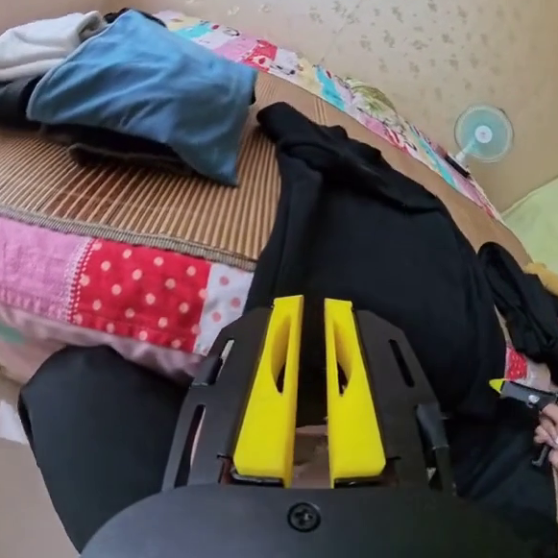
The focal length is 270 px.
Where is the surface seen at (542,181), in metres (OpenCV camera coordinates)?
(2.272, -0.952, 1.590)

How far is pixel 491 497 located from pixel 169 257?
0.648 m

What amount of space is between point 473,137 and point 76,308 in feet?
6.524

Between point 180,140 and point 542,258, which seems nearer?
point 180,140

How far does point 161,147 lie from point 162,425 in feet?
0.959

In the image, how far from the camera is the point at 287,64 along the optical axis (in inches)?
41.76

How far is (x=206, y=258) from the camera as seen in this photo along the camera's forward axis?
25.1 centimetres

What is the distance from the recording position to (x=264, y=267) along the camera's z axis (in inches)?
10.33

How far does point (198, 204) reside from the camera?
11.61 inches

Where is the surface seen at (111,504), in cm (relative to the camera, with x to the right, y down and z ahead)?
(-13.9, 16.7, 14.3)

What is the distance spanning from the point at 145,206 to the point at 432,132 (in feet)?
6.533

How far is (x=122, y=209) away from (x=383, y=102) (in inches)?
60.64

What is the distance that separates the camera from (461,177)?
134.5 centimetres

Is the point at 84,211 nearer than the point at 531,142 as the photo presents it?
Yes

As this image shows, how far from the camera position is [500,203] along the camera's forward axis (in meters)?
1.864

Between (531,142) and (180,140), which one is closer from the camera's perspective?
(180,140)

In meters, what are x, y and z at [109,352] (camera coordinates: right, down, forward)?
(-0.161, 0.064, 0.224)

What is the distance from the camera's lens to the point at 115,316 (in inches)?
8.42

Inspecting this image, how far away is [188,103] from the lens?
0.899 ft

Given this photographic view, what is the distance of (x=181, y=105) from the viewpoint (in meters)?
0.264

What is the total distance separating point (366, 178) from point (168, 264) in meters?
0.372

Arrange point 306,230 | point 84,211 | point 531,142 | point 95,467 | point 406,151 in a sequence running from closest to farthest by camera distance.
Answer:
point 95,467
point 84,211
point 306,230
point 406,151
point 531,142

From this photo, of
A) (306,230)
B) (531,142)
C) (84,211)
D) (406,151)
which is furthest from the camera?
(531,142)
